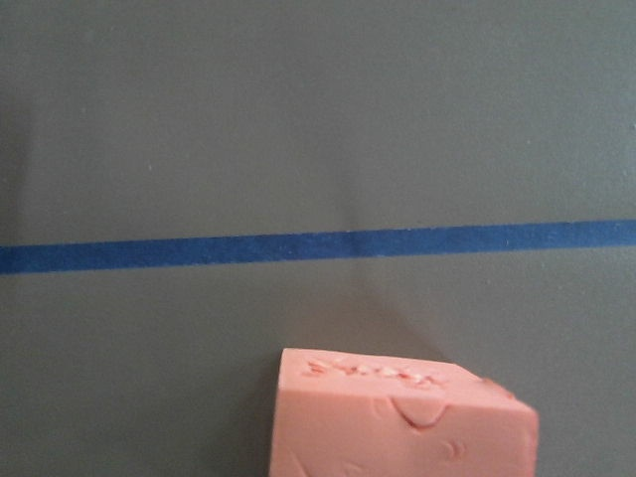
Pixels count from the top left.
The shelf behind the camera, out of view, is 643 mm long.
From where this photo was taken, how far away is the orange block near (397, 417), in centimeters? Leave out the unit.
11.5
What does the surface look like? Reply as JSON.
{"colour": "grey", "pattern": "plain"}
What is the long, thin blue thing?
It is a straight blue strip that looks like tape.
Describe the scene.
A pinkish-orange block with dents and marks pressed into it sits at the bottom of the view, partly cut off by the edge. Behind it, a straight blue strip runs across a plain grey surface. Nothing else is on the surface in view.
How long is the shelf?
643 mm
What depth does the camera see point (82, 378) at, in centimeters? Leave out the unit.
16.0
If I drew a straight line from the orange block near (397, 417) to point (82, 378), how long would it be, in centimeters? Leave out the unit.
11.1
